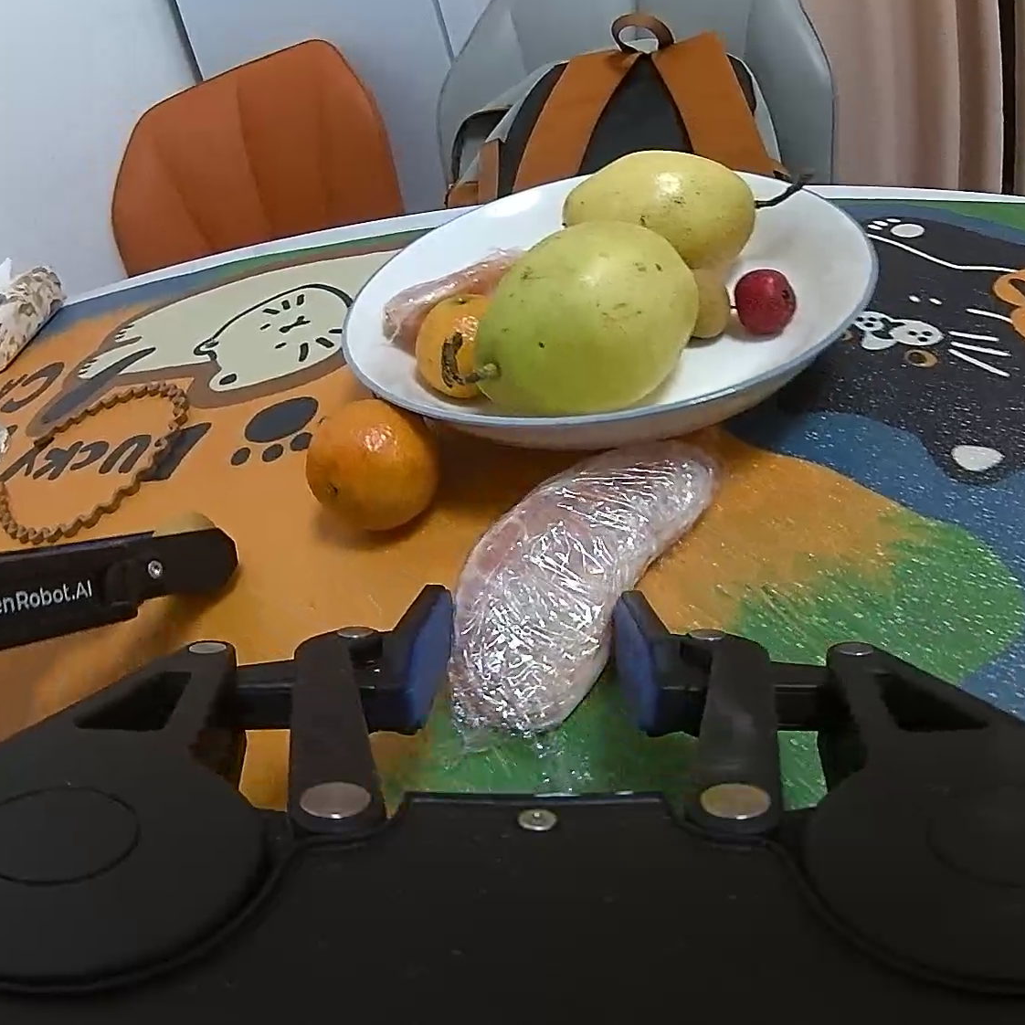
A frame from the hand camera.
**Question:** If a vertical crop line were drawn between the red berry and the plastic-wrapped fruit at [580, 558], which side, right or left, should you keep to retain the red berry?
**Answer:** right

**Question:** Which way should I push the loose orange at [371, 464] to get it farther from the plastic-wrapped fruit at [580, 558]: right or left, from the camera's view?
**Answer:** left

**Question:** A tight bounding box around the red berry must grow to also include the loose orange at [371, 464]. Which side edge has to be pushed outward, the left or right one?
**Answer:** left

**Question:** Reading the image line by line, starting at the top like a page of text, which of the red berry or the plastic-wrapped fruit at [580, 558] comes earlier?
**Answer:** the red berry

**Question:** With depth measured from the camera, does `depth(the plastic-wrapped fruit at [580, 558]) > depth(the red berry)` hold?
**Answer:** no

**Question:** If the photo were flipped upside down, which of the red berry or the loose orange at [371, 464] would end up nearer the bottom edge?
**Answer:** the red berry

